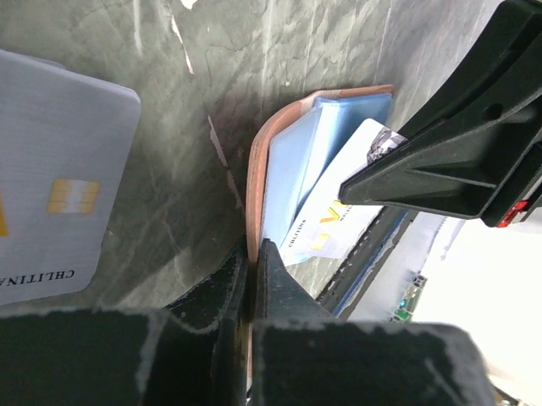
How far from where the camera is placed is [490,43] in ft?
0.573

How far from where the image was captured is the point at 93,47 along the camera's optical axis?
8.8 cm

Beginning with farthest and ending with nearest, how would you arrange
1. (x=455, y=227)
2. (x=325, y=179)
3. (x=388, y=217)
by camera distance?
(x=455, y=227) → (x=388, y=217) → (x=325, y=179)

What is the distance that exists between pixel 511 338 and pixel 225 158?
6.479ft

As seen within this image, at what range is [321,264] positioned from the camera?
0.284 metres

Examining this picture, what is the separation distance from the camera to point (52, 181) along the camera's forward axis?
0.267 ft

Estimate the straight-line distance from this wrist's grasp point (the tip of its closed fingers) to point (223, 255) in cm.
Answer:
2.8

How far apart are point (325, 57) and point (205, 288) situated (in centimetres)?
12.6

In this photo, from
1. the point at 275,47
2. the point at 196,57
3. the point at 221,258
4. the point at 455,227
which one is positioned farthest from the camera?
the point at 455,227

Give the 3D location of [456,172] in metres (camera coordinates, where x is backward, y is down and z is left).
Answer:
(-0.192, -0.016, -0.098)

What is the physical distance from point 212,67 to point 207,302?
77 mm

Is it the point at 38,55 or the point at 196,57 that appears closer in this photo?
the point at 38,55

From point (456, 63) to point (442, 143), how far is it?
23.3 centimetres

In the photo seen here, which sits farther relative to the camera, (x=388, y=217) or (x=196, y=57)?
(x=388, y=217)

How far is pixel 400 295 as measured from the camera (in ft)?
2.444

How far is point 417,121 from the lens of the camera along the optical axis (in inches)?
7.39

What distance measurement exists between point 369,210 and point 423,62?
5.46 inches

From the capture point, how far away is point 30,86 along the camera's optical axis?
7.1cm

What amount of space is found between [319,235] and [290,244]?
0.076 ft

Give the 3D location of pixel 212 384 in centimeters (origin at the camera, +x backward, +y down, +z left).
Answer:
(-5.6, 2.8, 0.9)

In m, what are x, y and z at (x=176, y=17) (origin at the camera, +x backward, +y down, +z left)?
(-0.102, -0.052, 0.026)

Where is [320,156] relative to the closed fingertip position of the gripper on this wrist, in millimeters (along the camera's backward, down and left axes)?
(-32, -42, -30)

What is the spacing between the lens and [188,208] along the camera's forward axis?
5.44 inches

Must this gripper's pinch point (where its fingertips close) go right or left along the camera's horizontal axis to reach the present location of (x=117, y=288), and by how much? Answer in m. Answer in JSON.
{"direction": "left", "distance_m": 0.048}

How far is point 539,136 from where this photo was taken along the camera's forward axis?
0.554 ft

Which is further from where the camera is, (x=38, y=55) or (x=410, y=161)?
(x=410, y=161)

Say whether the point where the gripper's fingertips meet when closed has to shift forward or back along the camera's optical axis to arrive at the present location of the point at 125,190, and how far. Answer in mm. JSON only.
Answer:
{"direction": "back", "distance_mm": 37}
